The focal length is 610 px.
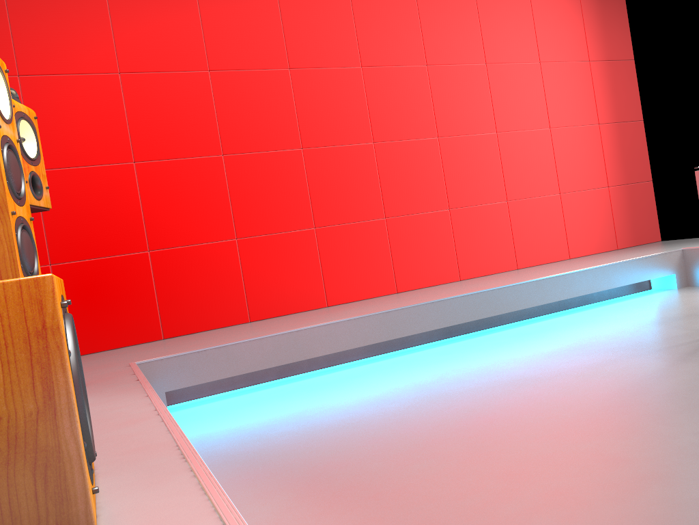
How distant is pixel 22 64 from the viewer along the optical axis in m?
3.17

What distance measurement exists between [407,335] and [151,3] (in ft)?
7.74

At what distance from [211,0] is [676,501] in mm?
3461

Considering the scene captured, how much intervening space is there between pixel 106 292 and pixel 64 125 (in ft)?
3.02

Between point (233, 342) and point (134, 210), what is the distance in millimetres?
1117

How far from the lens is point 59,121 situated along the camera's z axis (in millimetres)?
3228

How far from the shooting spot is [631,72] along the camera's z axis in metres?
4.94

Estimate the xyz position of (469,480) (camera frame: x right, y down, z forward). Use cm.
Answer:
(28, 51, 142)

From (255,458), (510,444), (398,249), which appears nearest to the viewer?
(510,444)

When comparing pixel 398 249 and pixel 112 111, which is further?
pixel 398 249

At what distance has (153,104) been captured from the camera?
342cm

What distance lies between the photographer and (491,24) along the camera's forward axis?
173 inches

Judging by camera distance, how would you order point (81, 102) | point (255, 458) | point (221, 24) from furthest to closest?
point (221, 24) > point (81, 102) > point (255, 458)

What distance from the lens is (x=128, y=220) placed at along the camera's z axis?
132 inches

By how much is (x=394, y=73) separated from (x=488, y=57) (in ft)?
2.63

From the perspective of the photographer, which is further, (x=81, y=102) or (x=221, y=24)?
(x=221, y=24)

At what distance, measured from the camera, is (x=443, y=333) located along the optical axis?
3418mm

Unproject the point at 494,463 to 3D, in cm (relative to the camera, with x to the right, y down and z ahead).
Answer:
(36, 50, 150)

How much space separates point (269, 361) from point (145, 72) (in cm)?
182

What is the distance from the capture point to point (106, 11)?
3.35 metres

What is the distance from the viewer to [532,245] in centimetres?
445

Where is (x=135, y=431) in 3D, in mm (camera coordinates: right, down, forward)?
(-483, 382, 1368)

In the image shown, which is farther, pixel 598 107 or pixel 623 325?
pixel 598 107
